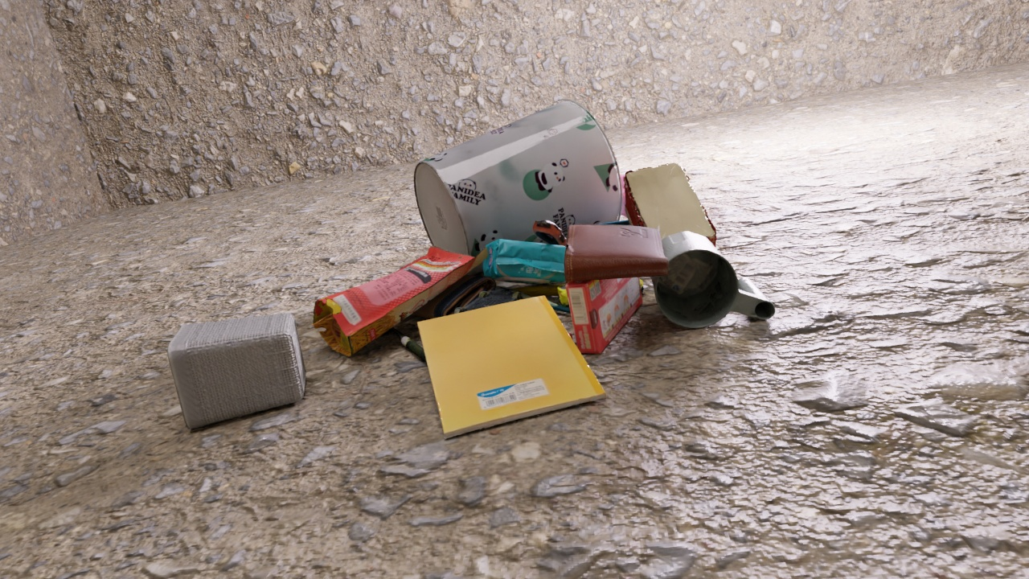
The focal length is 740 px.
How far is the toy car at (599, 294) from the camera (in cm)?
89.3
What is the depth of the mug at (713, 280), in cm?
79.1
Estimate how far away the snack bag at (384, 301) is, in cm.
90.4
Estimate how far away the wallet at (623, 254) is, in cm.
75.2
